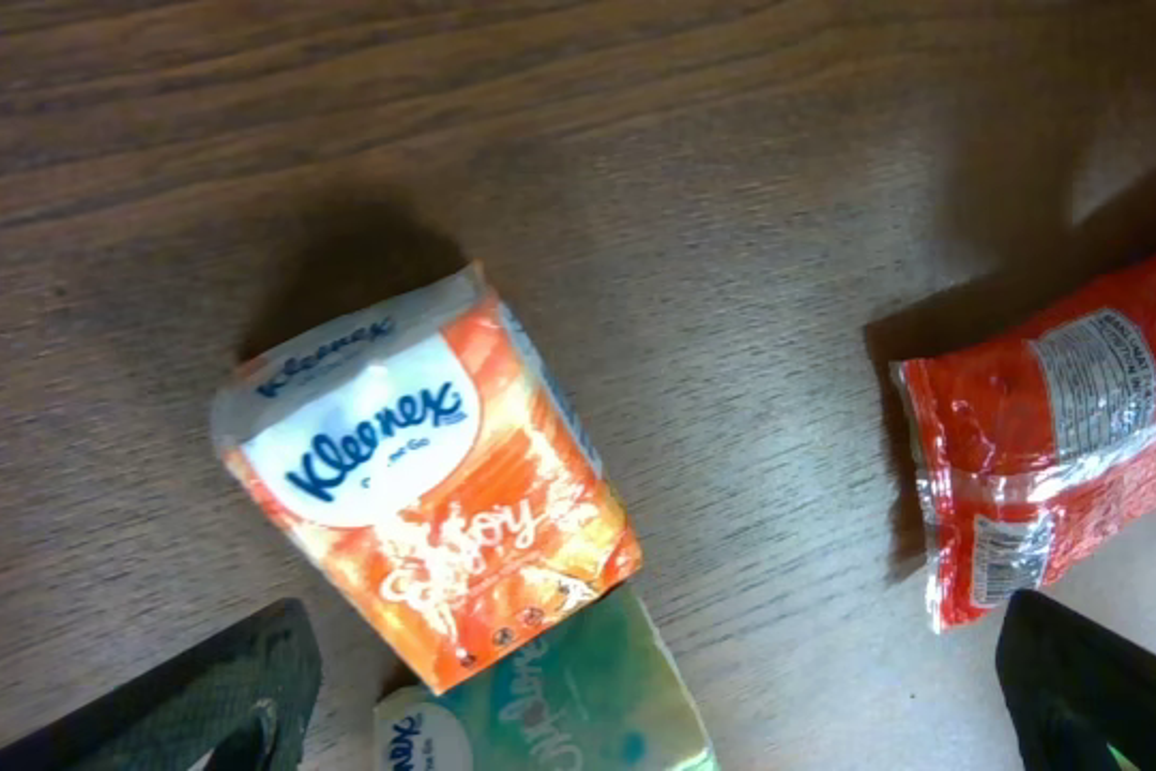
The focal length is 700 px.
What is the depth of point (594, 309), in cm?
15.1
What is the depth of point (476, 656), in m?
0.144
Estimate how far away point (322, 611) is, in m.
0.160
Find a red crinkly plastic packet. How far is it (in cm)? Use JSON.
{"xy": [1082, 416], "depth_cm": 18.5}
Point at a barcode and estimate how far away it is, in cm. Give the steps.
Position in the image: (1011, 553)
Opposite edges: (972, 560), (1045, 565)
Apparent span = sqrt((1045 - 972)^2 + (565 - 560)^2) = 73 px
Actual span: about 2.2 cm
Depth = focal length * actual span / apparent span = 700 * 2.2 / 73 = 21.1 cm
